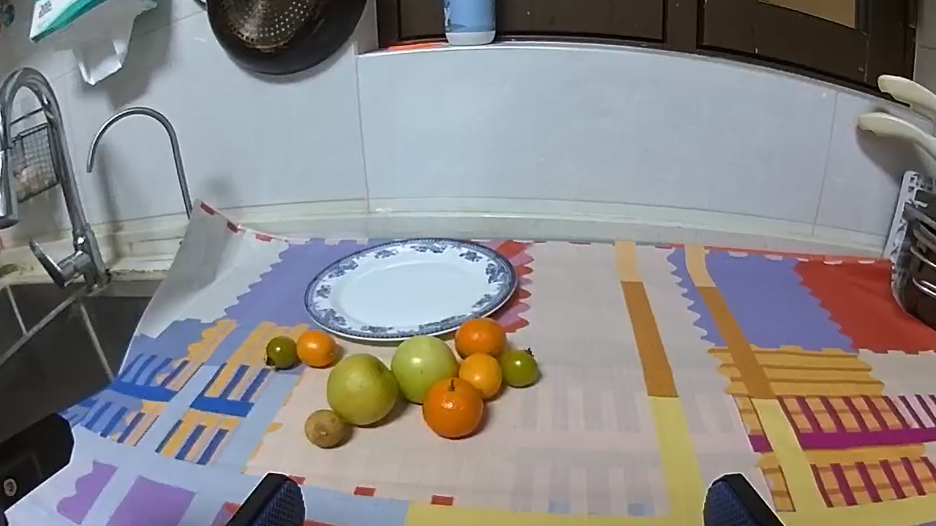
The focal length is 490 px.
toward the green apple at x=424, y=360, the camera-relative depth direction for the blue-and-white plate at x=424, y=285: closer
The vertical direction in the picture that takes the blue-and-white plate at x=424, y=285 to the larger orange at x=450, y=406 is down.
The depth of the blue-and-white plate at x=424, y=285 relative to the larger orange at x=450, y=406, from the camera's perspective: farther.
